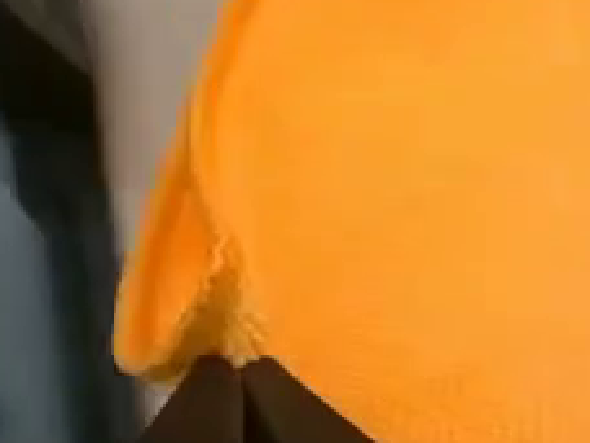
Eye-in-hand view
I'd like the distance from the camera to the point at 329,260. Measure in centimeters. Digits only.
14.9
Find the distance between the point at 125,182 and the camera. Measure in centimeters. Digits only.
17.7
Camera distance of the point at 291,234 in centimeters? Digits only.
15.1
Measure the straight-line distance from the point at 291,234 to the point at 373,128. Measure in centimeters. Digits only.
2.6
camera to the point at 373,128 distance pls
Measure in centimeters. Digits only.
15.9
